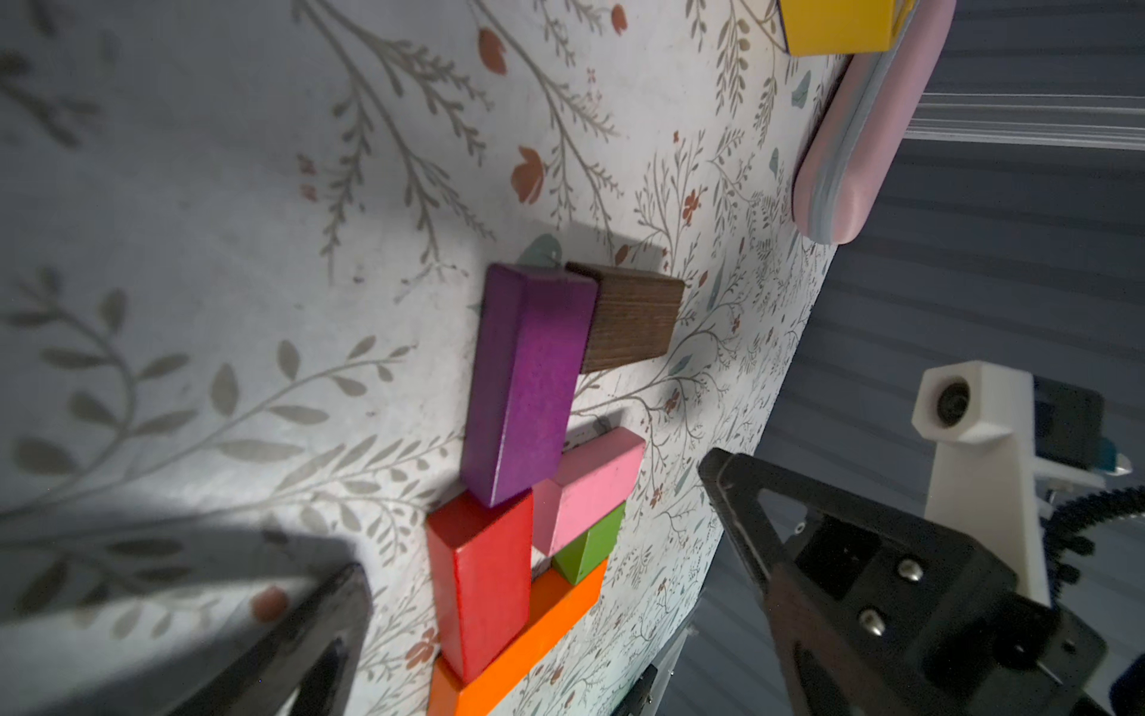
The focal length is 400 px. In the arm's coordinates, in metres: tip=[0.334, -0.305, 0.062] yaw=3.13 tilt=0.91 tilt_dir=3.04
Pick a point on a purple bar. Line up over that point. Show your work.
Purple bar: pixel (526, 377)
Where the gripper would land: (490, 519)
Offset right in the image ≈ 0.015 m
Offset up in the image ≈ 0.037 m
Image right, in the arm's axes = (cos(yaw), sin(yaw)) = (cos(3.13), sin(3.13)) = (-1.000, 0.012)
Image up, in the arm's axes = (-sin(yaw), cos(yaw)) = (-0.012, -1.000)
Move = offset right × image right + offset up × image up = 0.015 × (-1.000, 0.012) + 0.037 × (-0.012, -1.000) = (-0.015, -0.037) m
Target = tip + move = (0.334, -0.305) + (-0.015, -0.037) = (0.319, -0.342) m
Distance to move = √((-0.015)² + (-0.037)²) = 0.040 m
Lined up to begin with (within 0.02 m)? 0.040 ≥ 0.02, so no
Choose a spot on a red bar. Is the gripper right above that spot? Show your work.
Red bar: pixel (480, 576)
Where the gripper would land: (490, 519)
Offset right in the image ≈ -0.006 m
Offset up in the image ≈ -0.016 m
Image right, in the arm's axes = (cos(yaw), sin(yaw)) = (cos(3.13), sin(3.13)) = (-1.000, 0.012)
Image up, in the arm's axes = (-sin(yaw), cos(yaw)) = (-0.012, -1.000)
Move = offset right × image right + offset up × image up = -0.006 × (-1.000, 0.012) + (-0.016) × (-0.012, -1.000) = (0.006, 0.016) m
Target = tip + move = (0.334, -0.305) + (0.006, 0.016) = (0.340, -0.289) m
Distance to move = √(0.006² + 0.016²) = 0.017 m
Lined up (within 0.02 m)? 0.017 < 0.02, so yes
